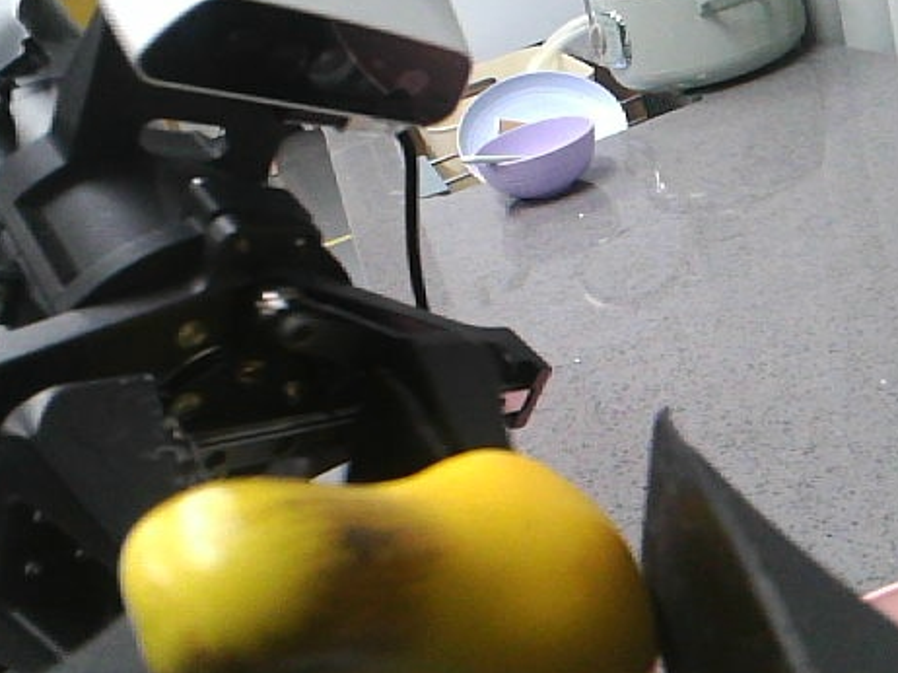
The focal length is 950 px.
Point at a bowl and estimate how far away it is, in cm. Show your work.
Pixel: (558, 160)
Endpoints: (485, 178), (593, 141)
Apparent size = sqrt((593 - 485)^2 + (178 - 141)^2) = 114 px
Real size: about 11.5 cm
Distance = focal length * real size / apparent size = 950 * 11.5 / 114 = 95.8 cm
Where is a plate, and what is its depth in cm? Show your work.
Pixel: (533, 96)
Endpoints: (463, 119), (615, 99)
Apparent size = sqrt((615 - 463)^2 + (119 - 99)^2) = 153 px
Real size: about 19.2 cm
Distance = focal length * real size / apparent size = 950 * 19.2 / 153 = 119.2 cm
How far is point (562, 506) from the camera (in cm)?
9.5
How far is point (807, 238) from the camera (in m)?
0.712
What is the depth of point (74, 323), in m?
0.167
